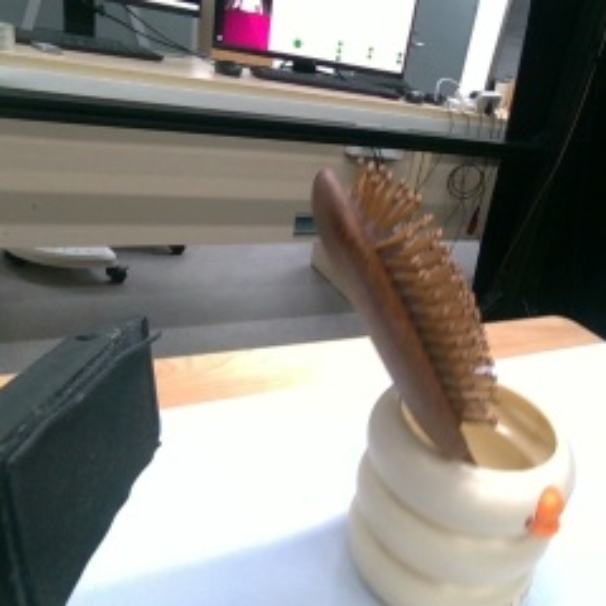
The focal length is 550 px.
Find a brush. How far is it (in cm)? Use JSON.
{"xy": [400, 279], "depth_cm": 18.7}
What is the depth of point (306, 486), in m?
0.345
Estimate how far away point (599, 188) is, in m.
1.459
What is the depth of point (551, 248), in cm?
149.4
